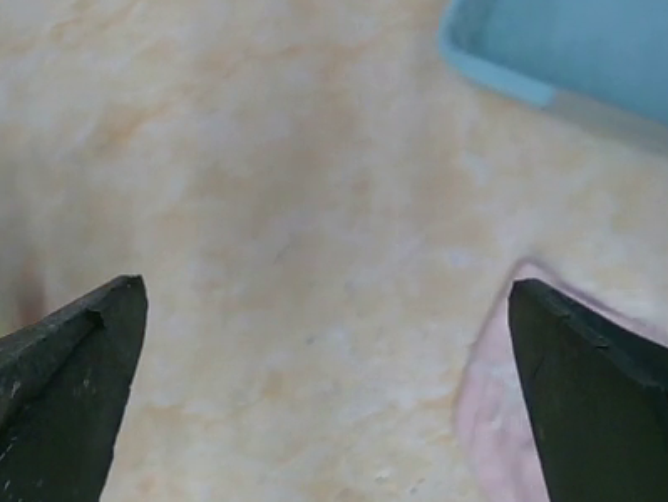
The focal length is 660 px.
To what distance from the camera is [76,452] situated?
0.112 m

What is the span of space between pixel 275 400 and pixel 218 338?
0.180ft

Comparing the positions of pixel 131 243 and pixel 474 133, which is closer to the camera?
pixel 474 133

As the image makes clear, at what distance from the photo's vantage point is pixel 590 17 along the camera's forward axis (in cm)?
38.2

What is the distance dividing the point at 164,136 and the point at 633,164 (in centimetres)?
30.2

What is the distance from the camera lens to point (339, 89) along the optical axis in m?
0.420

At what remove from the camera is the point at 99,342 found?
0.121 meters

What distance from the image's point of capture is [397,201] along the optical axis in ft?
1.348

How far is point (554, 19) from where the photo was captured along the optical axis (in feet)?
1.269

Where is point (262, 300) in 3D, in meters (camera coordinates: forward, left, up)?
(0.431, 0.047, -0.031)

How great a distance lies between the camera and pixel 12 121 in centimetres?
47.7

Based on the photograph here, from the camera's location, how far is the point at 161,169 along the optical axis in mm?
449

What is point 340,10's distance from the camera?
0.420 metres

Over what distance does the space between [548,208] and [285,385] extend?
19.8cm

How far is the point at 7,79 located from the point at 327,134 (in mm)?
250

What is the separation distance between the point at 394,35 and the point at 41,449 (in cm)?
36.5

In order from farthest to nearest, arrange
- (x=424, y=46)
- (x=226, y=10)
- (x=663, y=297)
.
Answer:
(x=226, y=10) → (x=424, y=46) → (x=663, y=297)

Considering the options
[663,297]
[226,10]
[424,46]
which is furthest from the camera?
[226,10]

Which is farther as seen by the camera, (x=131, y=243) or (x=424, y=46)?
(x=131, y=243)

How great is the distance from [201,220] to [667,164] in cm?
29.2

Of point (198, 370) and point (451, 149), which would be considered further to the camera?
point (198, 370)

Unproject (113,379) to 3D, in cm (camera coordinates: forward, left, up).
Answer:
(12.9, 4.3, -2.5)

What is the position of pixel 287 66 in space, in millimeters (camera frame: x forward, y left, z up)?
(429, 31, 123)
